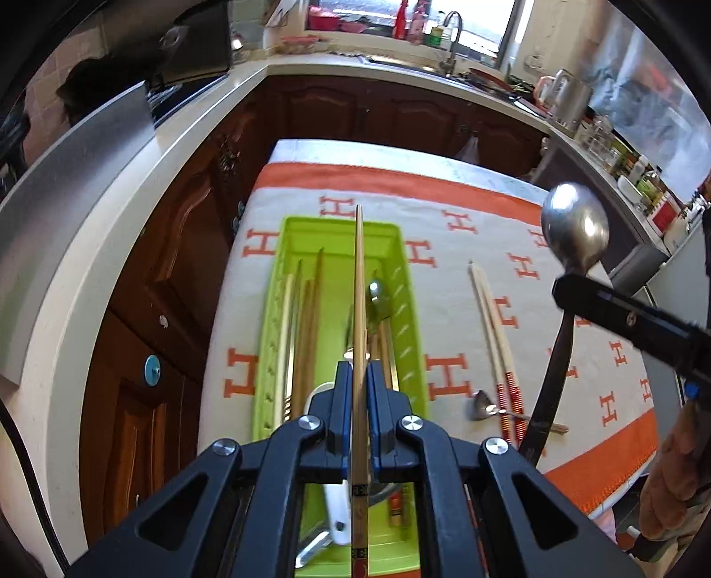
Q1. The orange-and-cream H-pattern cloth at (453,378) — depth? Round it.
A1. 0.24 m

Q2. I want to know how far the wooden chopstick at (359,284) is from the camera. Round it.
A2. 0.15 m

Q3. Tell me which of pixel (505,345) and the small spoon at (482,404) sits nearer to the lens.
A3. The small spoon at (482,404)

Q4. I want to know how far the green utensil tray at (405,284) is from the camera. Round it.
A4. 0.23 m

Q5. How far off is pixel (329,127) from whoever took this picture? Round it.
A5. 0.79 m

